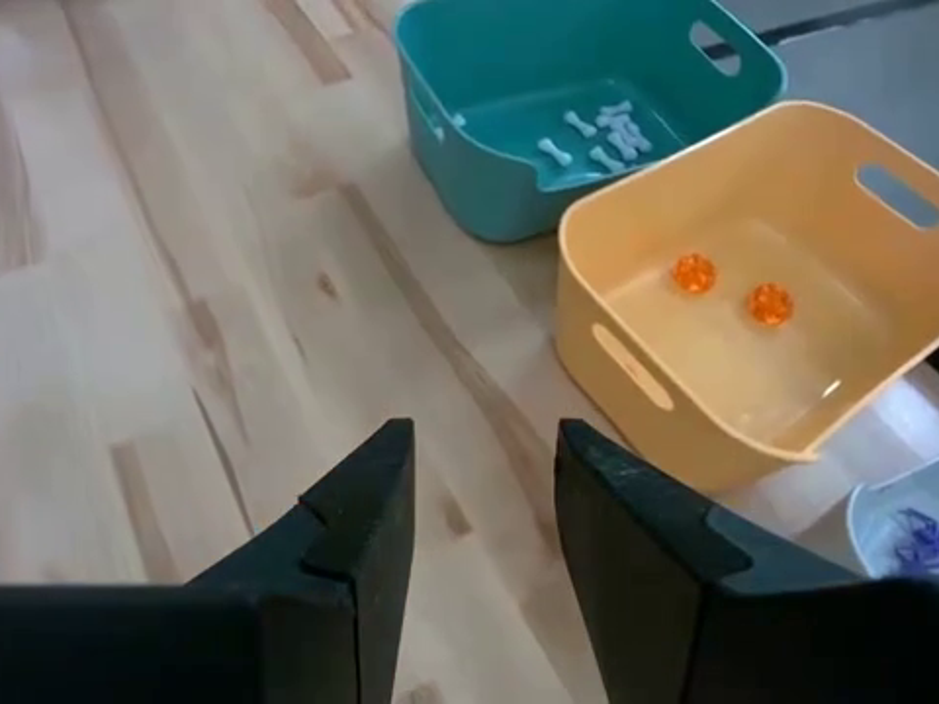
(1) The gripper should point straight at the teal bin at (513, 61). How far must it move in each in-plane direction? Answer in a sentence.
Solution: Translate 40 millimeters right and 88 millimeters up.
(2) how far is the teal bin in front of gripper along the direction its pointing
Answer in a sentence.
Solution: It's 371 millimeters.
